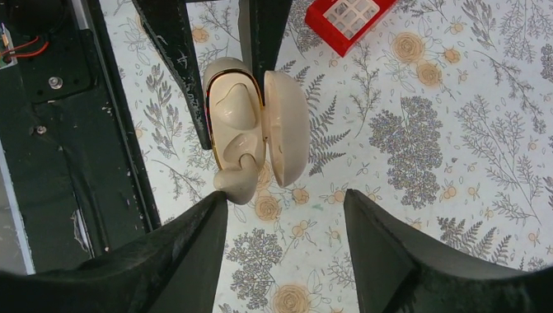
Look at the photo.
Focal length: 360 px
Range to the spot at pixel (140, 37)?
0.416 metres.

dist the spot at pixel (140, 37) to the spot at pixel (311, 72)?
Roughly 0.202 metres.

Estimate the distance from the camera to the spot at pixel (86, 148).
Close to 0.398 metres.

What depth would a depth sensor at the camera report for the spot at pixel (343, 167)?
Its depth is about 0.406 metres.

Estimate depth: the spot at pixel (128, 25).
Depth: 0.417 metres.

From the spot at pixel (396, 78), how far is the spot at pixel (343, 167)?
Close to 0.126 metres.

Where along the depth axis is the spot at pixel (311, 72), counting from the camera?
Looks like 0.417 metres.

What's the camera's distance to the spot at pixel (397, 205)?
Depth: 0.403 metres.

